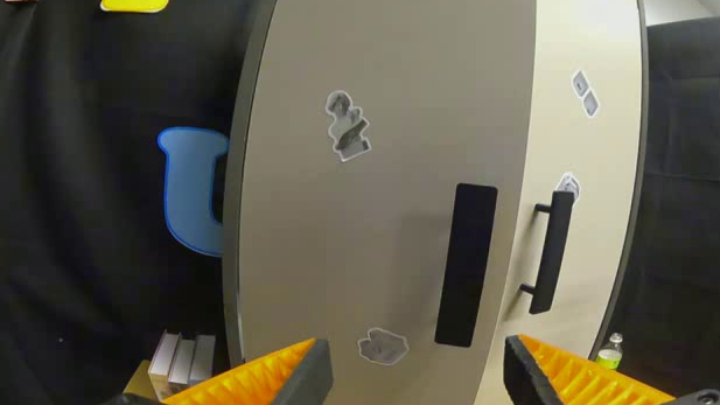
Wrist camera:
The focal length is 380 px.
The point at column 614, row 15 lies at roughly 387 mm from the camera.
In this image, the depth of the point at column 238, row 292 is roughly 394 mm.
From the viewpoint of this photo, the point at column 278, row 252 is 366 mm away.
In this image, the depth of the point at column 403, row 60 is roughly 297 mm.
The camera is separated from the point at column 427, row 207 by 302 mm.
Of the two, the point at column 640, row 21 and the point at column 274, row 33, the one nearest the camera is the point at column 274, row 33.
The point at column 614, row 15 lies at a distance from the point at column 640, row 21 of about 82 mm.
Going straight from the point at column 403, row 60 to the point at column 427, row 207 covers 144 mm.
